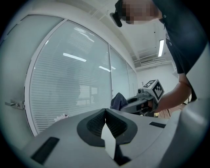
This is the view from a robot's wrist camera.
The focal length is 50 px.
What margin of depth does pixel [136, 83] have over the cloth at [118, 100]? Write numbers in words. Two thousand five hundred twenty-nine millimetres
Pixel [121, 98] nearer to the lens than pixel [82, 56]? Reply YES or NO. YES
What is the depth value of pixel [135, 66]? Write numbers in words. Two thousand nine hundred fifty-eight millimetres
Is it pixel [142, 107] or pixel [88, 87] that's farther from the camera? Pixel [88, 87]
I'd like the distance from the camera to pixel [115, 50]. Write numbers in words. One thousand two hundred forty-nine millimetres
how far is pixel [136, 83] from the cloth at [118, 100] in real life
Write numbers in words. Three thousand one hundred forty-eight millimetres
